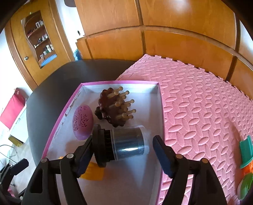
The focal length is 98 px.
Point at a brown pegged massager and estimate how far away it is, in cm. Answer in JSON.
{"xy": [116, 109], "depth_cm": 13.3}
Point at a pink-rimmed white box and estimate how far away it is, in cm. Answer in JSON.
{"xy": [152, 98], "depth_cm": 19.3}
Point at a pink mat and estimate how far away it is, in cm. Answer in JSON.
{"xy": [205, 110], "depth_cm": 15.7}
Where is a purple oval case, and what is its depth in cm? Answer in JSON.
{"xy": [82, 122], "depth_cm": 14.8}
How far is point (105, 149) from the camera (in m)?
0.098
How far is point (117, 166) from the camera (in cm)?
12.4
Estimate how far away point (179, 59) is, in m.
0.294
